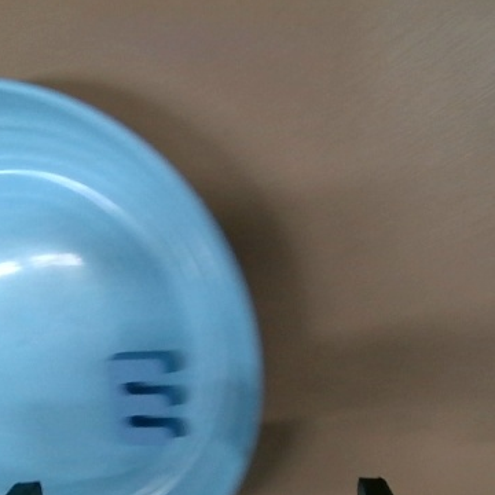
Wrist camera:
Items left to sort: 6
How far to the left or right of where the gripper is pointing is the blue letter at pixel (150, 391) in centimetres? -> left: 2.2 centimeters
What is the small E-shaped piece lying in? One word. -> Dish
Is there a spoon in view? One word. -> No
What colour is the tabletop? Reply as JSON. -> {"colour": "brown"}
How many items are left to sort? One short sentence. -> There are 6 items left to sort.
